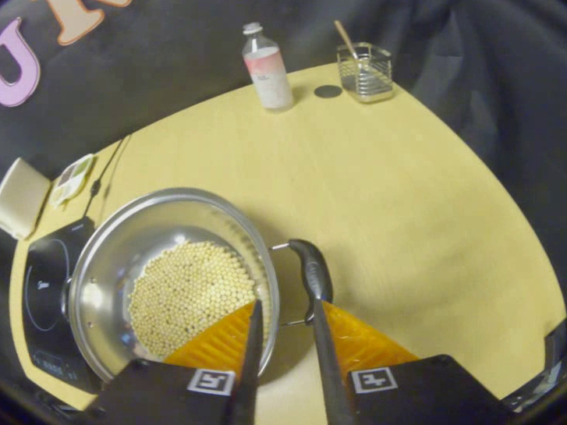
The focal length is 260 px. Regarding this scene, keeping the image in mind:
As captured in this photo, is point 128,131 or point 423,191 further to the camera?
point 128,131

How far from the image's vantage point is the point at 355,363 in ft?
0.259

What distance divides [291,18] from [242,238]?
495 millimetres

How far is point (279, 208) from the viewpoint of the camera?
0.296 meters

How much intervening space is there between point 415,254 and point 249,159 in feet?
0.866

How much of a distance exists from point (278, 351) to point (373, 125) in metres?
0.353

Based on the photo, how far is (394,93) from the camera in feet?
1.207

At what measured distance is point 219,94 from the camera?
0.505m

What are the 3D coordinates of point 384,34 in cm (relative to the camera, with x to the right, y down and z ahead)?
(23.7, -47.2, 41.0)

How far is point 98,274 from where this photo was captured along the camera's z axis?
0.241m

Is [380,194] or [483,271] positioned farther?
[380,194]

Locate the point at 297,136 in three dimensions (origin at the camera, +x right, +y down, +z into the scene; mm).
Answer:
(21, -131, 360)

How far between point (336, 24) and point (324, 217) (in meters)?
0.407

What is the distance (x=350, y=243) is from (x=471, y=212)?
151 mm

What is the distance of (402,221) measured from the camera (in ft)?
0.812

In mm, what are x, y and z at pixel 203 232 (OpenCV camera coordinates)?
(-91, 27, 275)

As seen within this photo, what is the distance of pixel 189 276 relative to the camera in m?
0.267

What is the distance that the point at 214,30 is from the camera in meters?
0.357

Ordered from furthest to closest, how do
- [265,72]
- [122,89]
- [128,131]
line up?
1. [128,131]
2. [122,89]
3. [265,72]

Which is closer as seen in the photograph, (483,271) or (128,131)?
(483,271)

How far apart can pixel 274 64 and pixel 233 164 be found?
0.644ft

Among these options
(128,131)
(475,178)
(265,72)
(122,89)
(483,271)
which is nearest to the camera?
(483,271)

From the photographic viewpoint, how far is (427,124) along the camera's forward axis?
312mm
